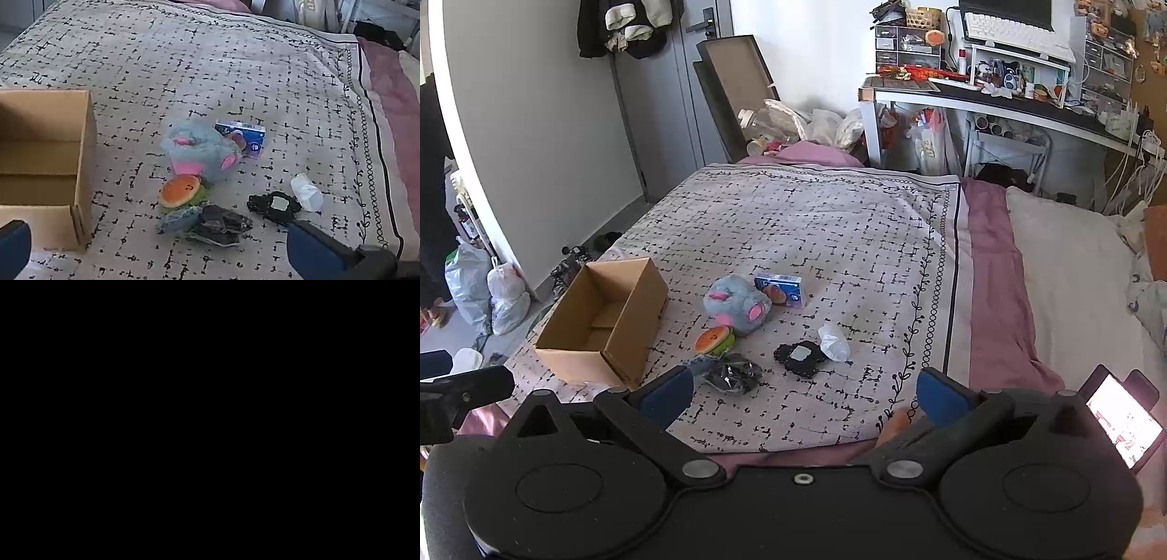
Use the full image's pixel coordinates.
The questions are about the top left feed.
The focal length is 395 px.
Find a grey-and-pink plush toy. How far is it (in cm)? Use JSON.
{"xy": [199, 150], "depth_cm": 48.4}
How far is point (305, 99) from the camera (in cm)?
69.1
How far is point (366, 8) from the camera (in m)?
1.308
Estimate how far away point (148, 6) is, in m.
0.939
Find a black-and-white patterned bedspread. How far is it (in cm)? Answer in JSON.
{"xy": [191, 52], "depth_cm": 79.6}
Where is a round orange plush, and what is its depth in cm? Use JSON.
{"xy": [182, 191], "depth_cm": 47.2}
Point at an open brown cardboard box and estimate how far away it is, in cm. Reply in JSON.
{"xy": [21, 168], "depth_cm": 51.9}
